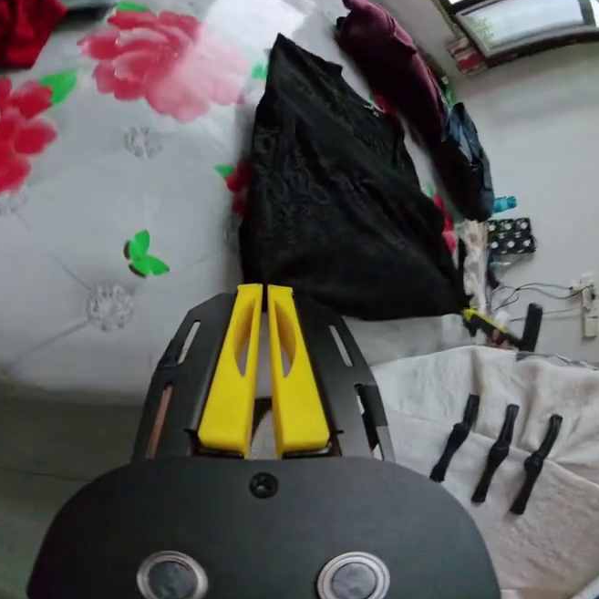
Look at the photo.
<question>From this vantage point, how far off is the glossy white rose-print bedcover at [56, 242]?</question>
<answer>5.1 in.</answer>
<question>Depth reading at point [39, 310]?</question>
<answer>4.7 in.</answer>
<question>Estimate how far from the lens point [250, 170] is.</question>
<answer>9.5 in.</answer>
<question>the depth at point [71, 404]?</question>
<answer>5.1 in.</answer>
<question>More than 5 in between the camera and point [123, 257]?</question>
<answer>Yes.</answer>
<question>How far off is point [143, 142] from whoever took this picture?</question>
<answer>6.8 in.</answer>
<question>Looking at this photo, what's the depth of point [323, 371]?</question>
<answer>3.2 in.</answer>
